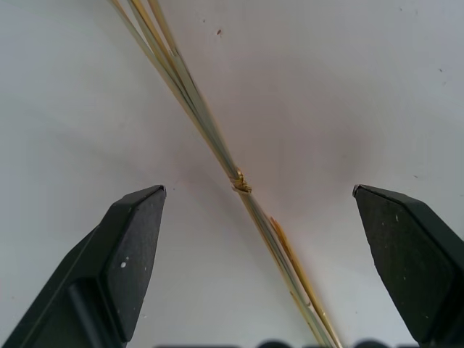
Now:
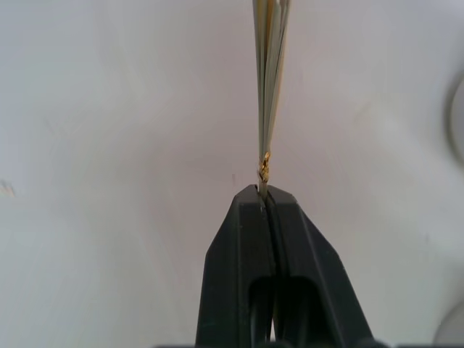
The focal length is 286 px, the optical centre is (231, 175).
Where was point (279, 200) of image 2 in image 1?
on the gripper
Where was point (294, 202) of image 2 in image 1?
on the gripper
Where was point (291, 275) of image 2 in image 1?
on the gripper
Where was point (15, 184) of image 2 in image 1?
out of view
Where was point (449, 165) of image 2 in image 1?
out of view
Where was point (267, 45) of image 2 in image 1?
moved
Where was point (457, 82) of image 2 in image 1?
out of view
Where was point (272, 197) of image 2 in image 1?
on the gripper
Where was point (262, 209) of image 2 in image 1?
on the gripper
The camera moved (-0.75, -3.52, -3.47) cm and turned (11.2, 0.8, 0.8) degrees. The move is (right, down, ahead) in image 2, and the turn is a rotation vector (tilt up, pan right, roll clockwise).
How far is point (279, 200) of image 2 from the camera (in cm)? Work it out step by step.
Same point in image 1: it moves with the camera, so can't triangulate
Depth ≈ 7.9 cm
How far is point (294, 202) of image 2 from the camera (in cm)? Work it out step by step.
Same point in image 1: it moves with the camera, so can't triangulate
Depth ≈ 7.9 cm
